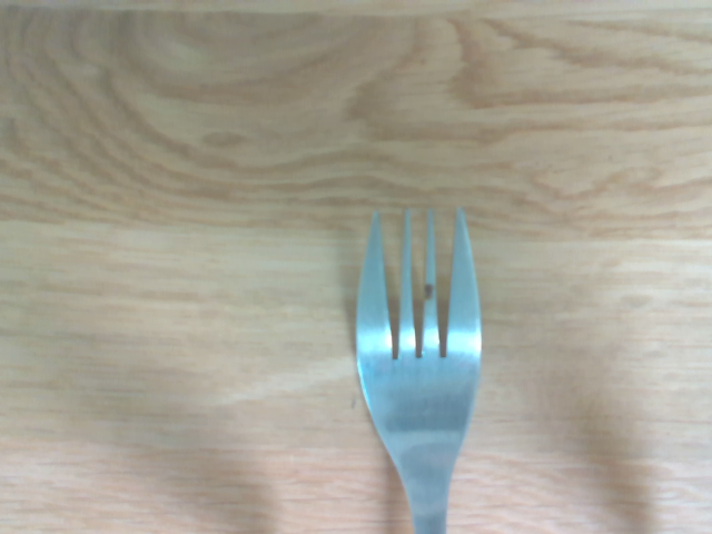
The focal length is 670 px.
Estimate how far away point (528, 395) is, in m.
0.17
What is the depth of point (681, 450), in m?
0.17
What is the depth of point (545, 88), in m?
0.17
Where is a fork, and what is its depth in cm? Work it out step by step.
Position in the image: (421, 367)
Edge pixels: (358, 371), (480, 371)
Span in pixels = 480 − 358 = 122 px
Physical span ≈ 3.0 cm
Depth = focal length × physical span ÷ span in pixels = 670 × 3.0 ÷ 122 = 16.5 cm
